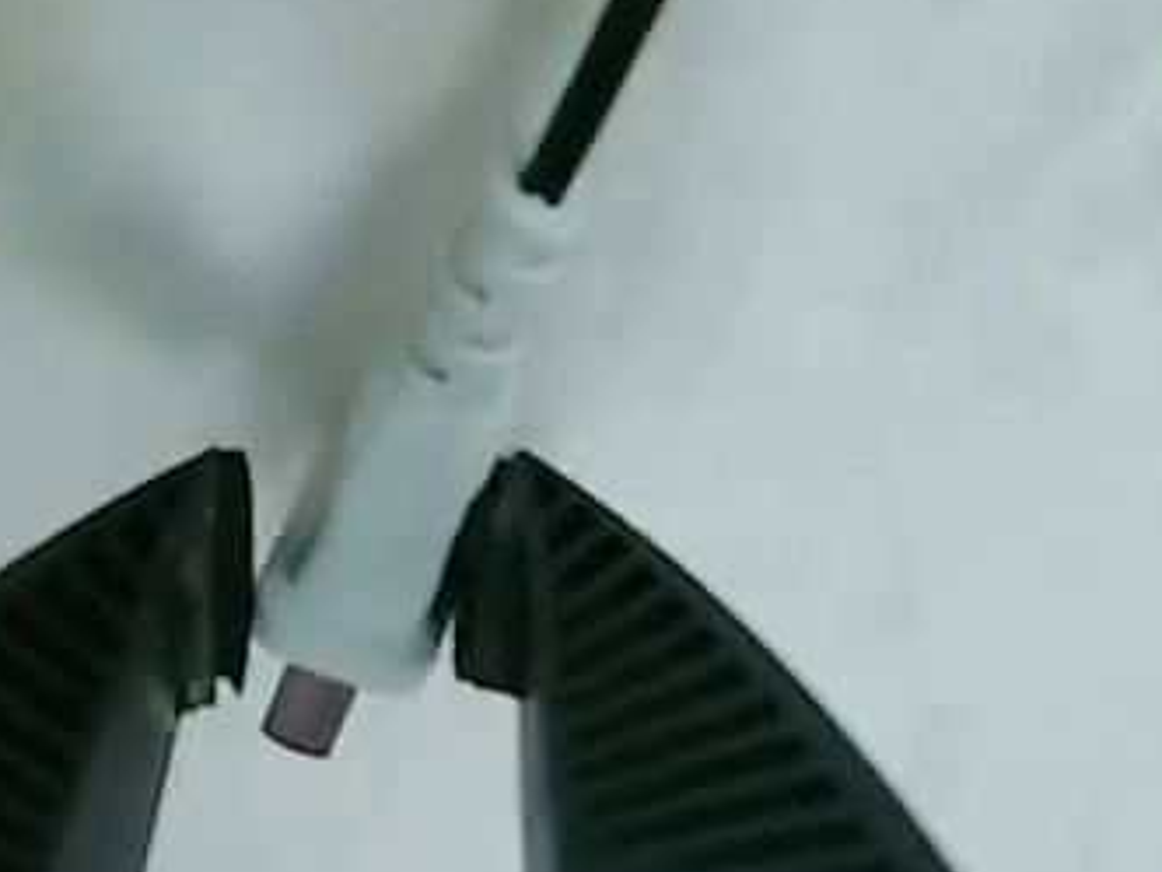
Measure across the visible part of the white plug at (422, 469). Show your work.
True span ≈ 1.2 cm
Edge pixels: (336, 439), (478, 489)
Span in the image = √((478 - 336)² + (489 - 439)²) = 151 px
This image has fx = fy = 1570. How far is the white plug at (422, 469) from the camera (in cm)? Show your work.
Depth = focal length × true span / span in the image = 1570 × 1.2 / 151 = 12.5 cm
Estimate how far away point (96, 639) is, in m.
0.107
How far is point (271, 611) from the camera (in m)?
0.128
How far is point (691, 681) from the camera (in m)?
0.101
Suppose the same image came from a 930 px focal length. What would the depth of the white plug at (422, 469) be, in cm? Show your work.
Depth = focal length × true span / span in the image = 930 × 1.2 / 151 = 7.4 cm
